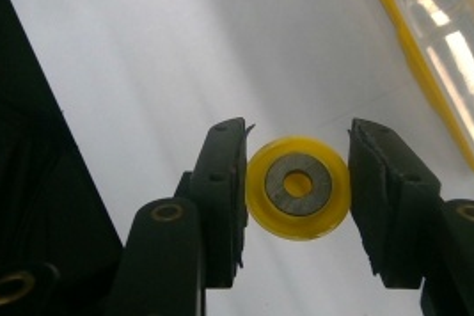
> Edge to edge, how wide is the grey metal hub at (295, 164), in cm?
About 1.5 cm
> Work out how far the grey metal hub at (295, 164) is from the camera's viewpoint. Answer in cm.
About 9.4 cm
